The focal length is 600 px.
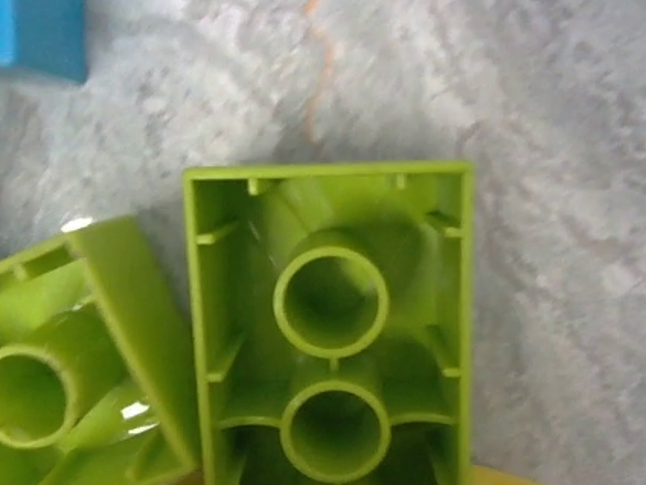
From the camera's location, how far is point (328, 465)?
0.072 m

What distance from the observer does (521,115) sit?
8.5cm

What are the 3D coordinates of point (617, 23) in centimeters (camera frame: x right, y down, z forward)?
(4.1, -3.0, 8.3)

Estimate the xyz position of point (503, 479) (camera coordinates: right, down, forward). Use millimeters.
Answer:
(25, 33, 82)

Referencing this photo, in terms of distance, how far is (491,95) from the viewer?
3.35 inches

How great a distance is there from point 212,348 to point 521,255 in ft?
0.155

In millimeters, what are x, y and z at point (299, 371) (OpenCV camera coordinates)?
(-3, 17, 79)

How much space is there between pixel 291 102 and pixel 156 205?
0.082 feet

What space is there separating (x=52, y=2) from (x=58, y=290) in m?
0.038

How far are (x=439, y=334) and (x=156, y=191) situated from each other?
46 millimetres

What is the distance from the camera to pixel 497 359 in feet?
0.296

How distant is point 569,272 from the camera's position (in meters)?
0.088

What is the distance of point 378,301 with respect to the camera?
7.1 cm

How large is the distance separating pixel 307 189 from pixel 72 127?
1.41 inches

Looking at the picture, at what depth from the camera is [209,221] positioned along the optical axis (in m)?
0.073

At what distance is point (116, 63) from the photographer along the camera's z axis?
0.282 feet

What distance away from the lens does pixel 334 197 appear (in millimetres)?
83

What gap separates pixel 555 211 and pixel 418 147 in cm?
2.2
